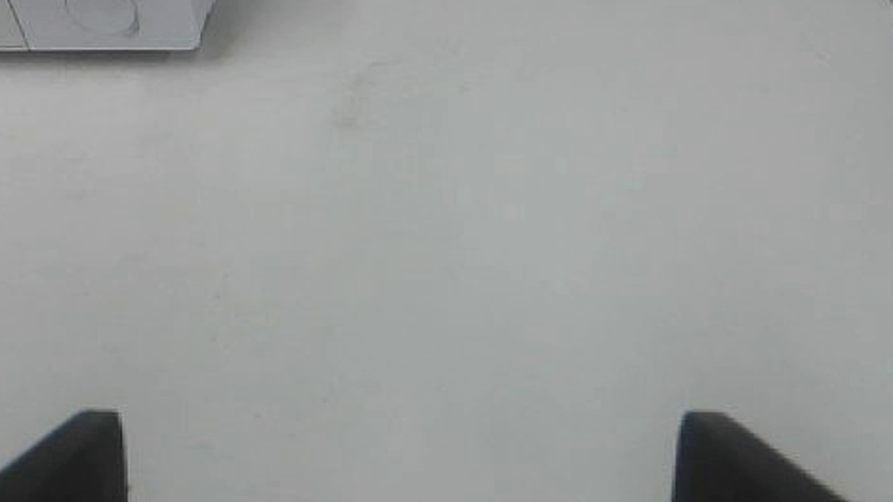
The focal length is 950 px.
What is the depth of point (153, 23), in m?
0.503
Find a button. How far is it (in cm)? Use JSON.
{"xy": [100, 4], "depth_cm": 49.3}
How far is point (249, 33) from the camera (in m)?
0.551
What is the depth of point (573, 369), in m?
0.402
